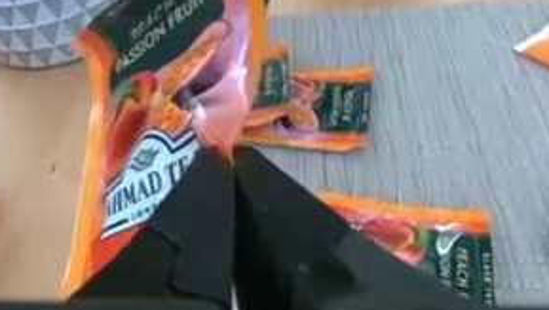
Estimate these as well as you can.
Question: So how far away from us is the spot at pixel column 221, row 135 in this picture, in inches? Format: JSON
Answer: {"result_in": 4.4}

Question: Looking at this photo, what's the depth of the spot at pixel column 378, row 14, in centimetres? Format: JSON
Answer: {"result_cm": 41.8}

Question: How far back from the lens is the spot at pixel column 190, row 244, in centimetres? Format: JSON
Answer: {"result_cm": 7.2}

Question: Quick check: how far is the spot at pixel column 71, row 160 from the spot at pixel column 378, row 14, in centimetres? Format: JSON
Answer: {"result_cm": 22.1}

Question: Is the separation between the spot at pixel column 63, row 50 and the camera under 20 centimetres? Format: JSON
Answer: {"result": false}

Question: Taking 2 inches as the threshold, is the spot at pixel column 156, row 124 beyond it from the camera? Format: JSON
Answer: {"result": true}

